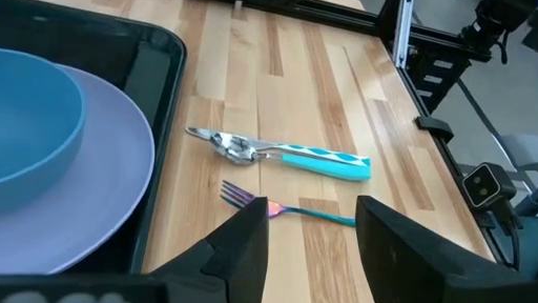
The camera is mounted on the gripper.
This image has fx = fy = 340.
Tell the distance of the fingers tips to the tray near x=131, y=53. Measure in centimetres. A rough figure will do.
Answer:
45 centimetres
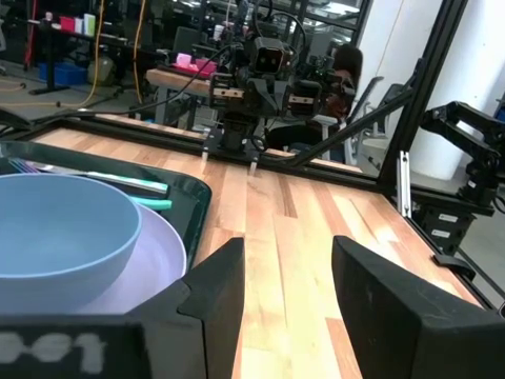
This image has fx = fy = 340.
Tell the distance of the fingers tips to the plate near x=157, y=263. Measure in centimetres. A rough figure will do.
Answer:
26 centimetres
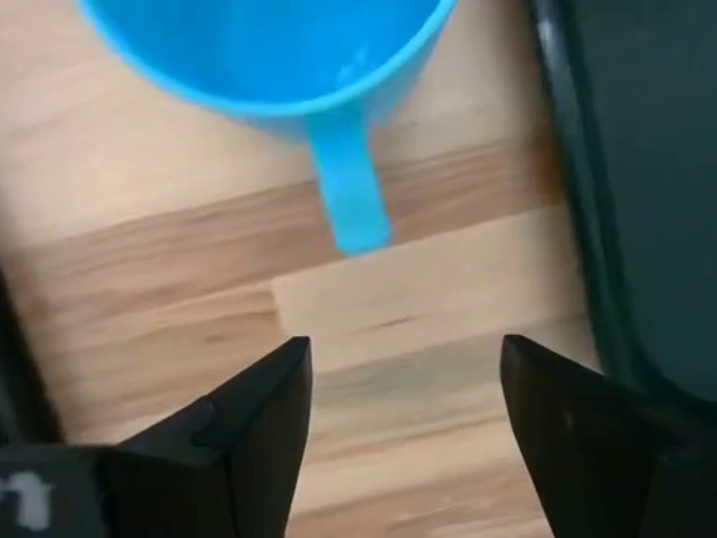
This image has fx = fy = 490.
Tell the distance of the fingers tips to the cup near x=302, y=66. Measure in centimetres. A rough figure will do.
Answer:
12 centimetres
